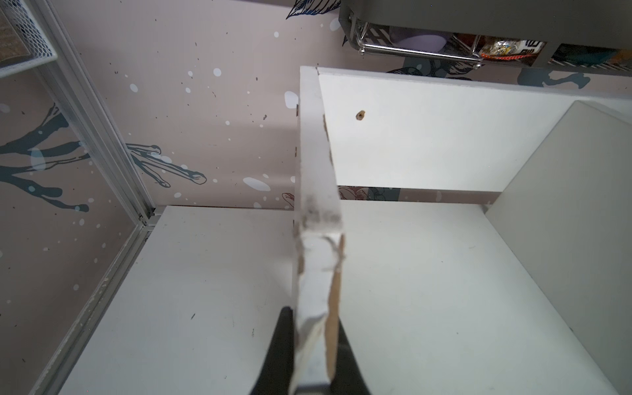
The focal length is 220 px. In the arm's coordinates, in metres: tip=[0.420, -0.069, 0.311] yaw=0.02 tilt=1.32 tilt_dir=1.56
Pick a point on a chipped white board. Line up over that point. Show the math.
Chipped white board: at (442, 133)
Spot straight below the gripper: (312, 318)
Gap right in the image: about 0.089 m
Gap up in the image: about 0.104 m
Image right, in the arm's axes = (cos(yaw), sin(yaw)) = (cos(0.02), sin(0.02)) = (1.000, 0.020)
Image up, in the arm's axes = (-sin(yaw), cos(yaw)) = (-0.020, 1.000)
Move = gap right * image right + gap up * image up = 0.089 * (1.000, 0.020) + 0.104 * (-0.020, 1.000) = (0.087, 0.106) m
Goal = tip + move = (0.420, -0.069) + (0.087, 0.106) = (0.507, 0.037) m
Distance to move = sqrt(0.087^2 + 0.106^2) = 0.137 m
Already lined up (within 0.02 m)? 0.137 >= 0.02, so no
